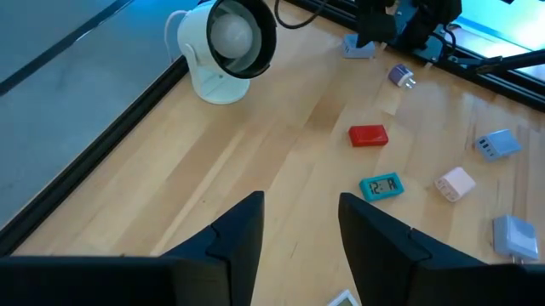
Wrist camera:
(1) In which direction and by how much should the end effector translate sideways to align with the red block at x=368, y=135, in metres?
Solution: Right 0.151 metres
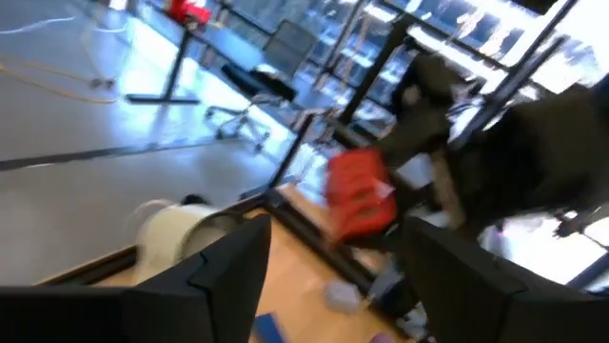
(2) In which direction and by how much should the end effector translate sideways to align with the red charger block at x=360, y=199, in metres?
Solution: Right 0.020 metres
